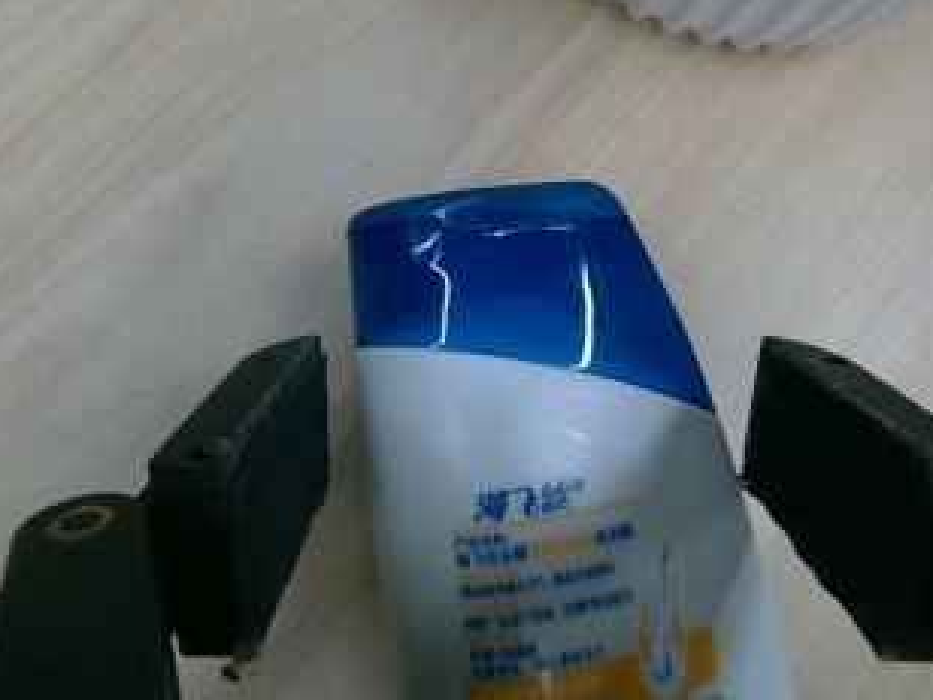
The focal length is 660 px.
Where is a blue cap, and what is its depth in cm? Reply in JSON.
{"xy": [507, 271], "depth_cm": 8.8}
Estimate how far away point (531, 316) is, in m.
0.087
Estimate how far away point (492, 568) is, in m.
0.083
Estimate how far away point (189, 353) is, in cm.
11.8
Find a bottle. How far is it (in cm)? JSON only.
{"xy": [574, 580], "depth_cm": 8.4}
